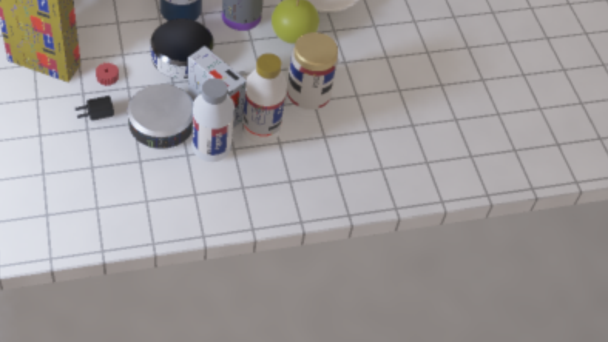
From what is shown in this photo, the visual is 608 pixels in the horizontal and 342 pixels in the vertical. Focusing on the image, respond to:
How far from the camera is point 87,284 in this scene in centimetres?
183.8

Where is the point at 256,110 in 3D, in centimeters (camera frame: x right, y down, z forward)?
(-5.8, -7.5, 119.0)

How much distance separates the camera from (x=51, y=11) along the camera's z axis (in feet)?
3.797

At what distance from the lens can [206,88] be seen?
1134mm

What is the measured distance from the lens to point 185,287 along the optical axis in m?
1.857

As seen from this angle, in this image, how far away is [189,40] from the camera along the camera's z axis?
1.283 meters

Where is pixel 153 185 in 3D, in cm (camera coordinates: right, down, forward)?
(-18.5, 1.8, 119.0)

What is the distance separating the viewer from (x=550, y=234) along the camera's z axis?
201.2 centimetres

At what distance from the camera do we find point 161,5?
133.5 centimetres

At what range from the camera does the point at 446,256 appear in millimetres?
1958
